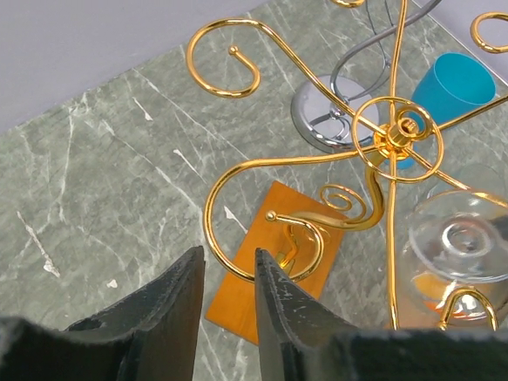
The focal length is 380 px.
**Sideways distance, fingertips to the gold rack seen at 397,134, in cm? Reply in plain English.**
Maybe 8.8 cm right.

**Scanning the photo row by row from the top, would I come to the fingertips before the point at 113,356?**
Yes.

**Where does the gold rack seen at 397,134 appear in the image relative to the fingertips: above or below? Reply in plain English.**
The gold rack seen at 397,134 appears above the fingertips in the image.

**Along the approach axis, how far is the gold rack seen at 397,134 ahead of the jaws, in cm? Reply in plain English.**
Around 7.9 cm forward.

